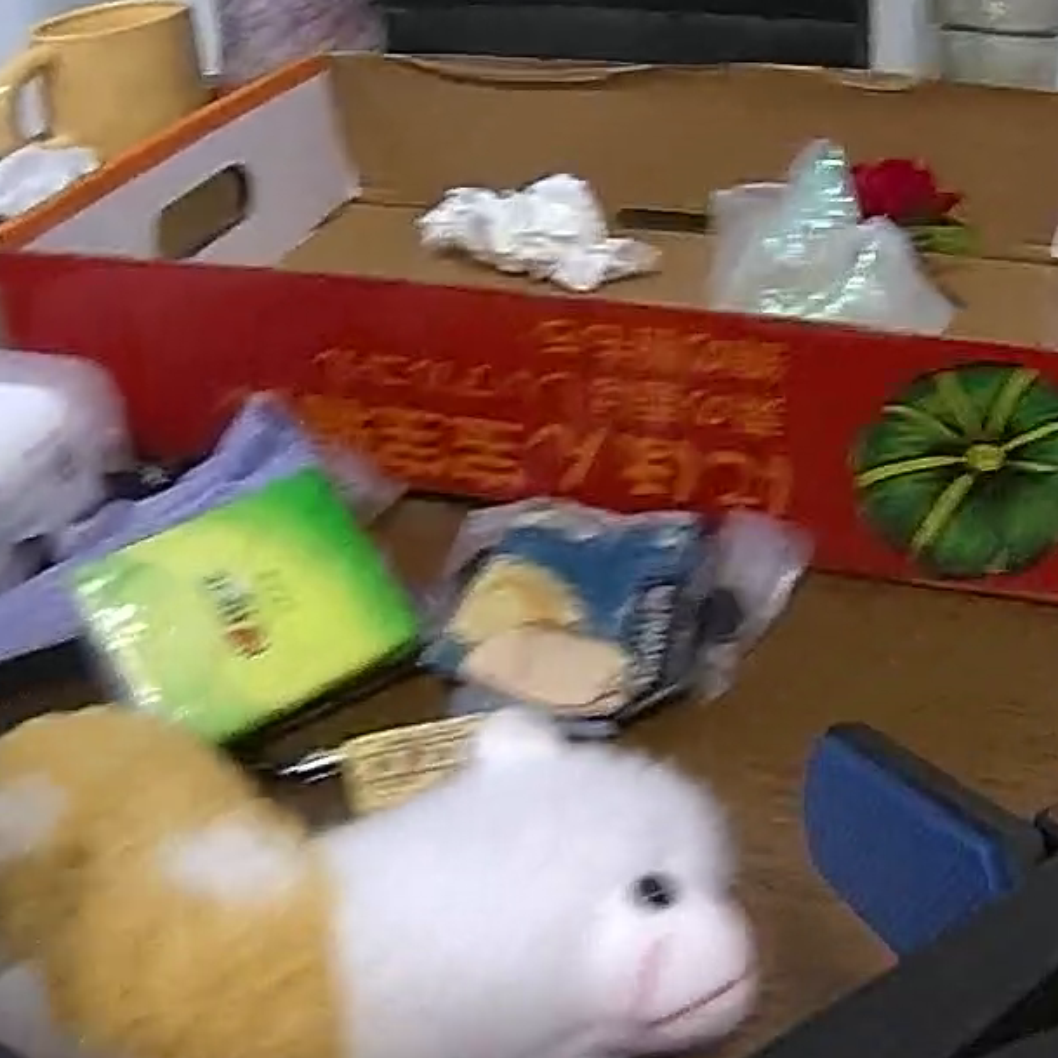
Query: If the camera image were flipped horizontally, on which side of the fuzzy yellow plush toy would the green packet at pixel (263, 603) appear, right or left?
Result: right
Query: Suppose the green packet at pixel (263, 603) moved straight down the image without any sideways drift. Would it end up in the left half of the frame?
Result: yes
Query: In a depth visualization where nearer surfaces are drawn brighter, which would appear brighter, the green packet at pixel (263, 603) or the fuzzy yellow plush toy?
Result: the fuzzy yellow plush toy
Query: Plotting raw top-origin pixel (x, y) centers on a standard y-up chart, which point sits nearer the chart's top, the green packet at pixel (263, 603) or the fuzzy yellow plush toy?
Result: the fuzzy yellow plush toy
